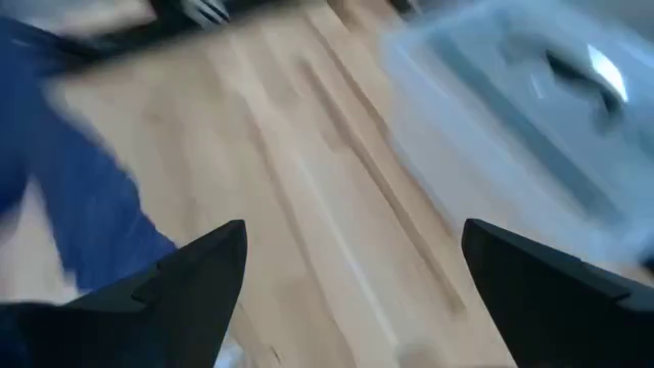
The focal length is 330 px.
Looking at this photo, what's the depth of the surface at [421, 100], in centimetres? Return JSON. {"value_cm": 28.2}
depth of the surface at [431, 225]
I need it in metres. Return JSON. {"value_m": 0.376}
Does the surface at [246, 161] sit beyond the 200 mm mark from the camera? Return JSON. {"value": true}
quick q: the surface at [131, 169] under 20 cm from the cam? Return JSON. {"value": false}
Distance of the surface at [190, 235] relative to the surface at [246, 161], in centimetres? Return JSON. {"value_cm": 11.5}
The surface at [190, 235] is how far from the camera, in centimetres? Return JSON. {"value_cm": 38.4}
